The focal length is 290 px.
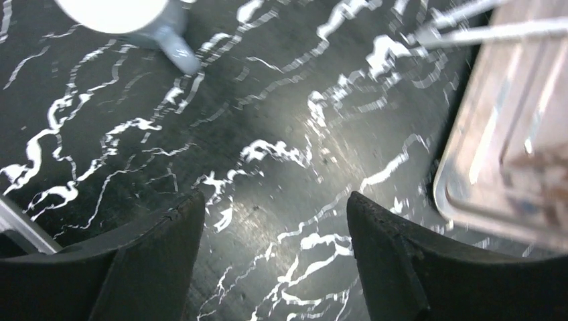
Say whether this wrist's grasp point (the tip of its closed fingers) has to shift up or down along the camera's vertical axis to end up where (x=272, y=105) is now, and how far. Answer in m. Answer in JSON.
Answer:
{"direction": "up", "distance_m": 0.071}

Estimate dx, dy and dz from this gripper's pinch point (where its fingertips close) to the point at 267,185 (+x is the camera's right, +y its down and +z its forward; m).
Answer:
(-0.008, 0.004, 0.132)

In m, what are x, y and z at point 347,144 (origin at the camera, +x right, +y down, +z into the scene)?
(0.067, -0.018, 0.280)

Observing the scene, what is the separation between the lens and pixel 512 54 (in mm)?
275

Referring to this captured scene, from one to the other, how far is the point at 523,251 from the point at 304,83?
0.297m

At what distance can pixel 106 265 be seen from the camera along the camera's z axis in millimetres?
66

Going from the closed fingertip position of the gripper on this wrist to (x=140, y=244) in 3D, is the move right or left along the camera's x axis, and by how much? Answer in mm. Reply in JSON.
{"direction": "left", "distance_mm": 37}

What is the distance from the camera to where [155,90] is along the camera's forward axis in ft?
0.859

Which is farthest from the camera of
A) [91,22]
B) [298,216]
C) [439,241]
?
[298,216]

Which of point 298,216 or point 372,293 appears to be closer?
point 372,293

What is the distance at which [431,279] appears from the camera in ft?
0.222

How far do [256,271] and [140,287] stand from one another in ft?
0.739

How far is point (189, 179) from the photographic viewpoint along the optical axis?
0.276 meters

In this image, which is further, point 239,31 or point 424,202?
point 424,202

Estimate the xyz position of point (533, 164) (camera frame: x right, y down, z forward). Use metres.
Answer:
(0.261, 0.002, 0.293)

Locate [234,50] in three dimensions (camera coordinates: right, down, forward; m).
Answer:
(-0.040, -0.102, 0.261)

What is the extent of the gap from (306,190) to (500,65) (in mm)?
223

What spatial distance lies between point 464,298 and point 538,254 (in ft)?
1.177

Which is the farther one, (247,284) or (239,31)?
(247,284)

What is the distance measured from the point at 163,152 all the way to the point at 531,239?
0.381 meters

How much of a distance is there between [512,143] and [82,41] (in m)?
0.420

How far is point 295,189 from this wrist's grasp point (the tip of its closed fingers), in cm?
13.5

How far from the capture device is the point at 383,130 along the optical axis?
0.280 m

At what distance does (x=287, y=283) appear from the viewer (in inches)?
11.71

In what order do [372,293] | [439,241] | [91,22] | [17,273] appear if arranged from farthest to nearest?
[91,22]
[372,293]
[439,241]
[17,273]

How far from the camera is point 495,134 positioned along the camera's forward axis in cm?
28.6

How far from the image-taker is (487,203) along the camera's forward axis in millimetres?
295
